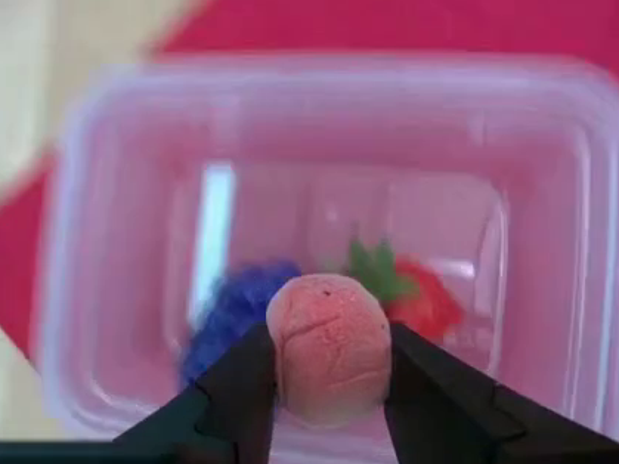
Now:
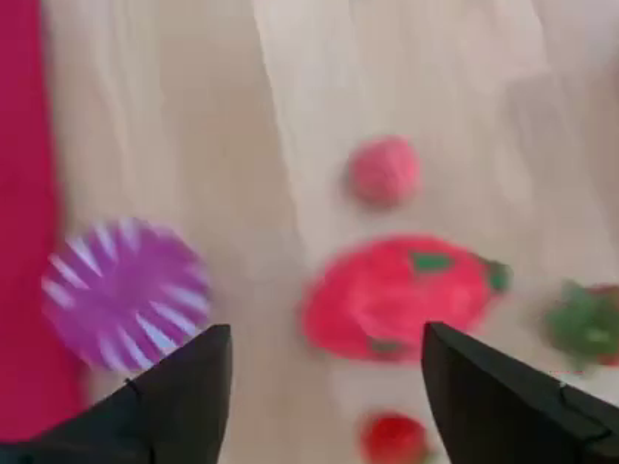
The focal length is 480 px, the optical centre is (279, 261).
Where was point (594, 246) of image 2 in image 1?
out of view
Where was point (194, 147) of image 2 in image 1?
out of view
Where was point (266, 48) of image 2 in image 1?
out of view
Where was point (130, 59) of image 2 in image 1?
out of view
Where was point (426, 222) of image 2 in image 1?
out of view
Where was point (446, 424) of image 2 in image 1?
on the gripper
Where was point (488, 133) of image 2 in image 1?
out of view
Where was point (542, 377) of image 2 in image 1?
on the gripper
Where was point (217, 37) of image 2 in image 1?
out of view
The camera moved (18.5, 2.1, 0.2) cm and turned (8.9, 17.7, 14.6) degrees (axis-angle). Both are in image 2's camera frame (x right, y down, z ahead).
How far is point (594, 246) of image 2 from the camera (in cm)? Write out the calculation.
Same point in image 1: out of view, so can't triangulate
Estimated depth ≈ 21.6 cm
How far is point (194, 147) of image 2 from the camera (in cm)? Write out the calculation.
Same point in image 1: out of view, so can't triangulate
Estimated depth ≈ 21.1 cm
